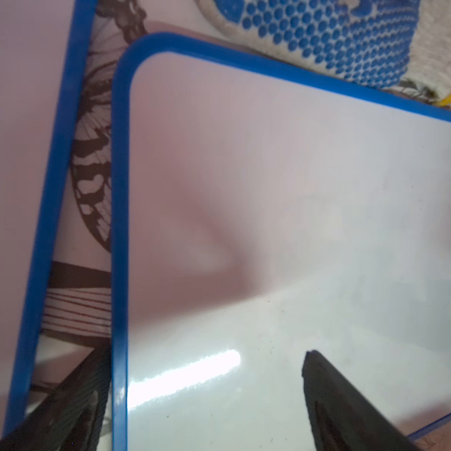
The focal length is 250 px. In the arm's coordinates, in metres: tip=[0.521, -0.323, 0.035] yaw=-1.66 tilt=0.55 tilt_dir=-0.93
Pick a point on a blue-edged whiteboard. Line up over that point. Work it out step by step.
Blue-edged whiteboard: pixel (315, 202)
Where the gripper would land: (197, 345)
Gap right in the picture ≈ 0.057 m
Gap up in the picture ≈ 0.054 m
Picture right, in the arm's axes = (cos(yaw), sin(yaw)) = (cos(-1.66), sin(-1.66)) = (-0.089, -0.996)
Picture up, in the arm's axes = (-sin(yaw), cos(yaw)) = (0.996, -0.089)
Move = gap right × picture right + gap up × picture up = 0.057 × (-0.089, -0.996) + 0.054 × (0.996, -0.089) = (0.049, -0.062) m
Goal = tip + move = (0.521, -0.323) + (0.049, -0.062) = (0.570, -0.385) m
Length of the move = √(0.049² + (-0.062)²) = 0.079 m
Lined up already (within 0.02 m)? 0.079 ≥ 0.02, so no
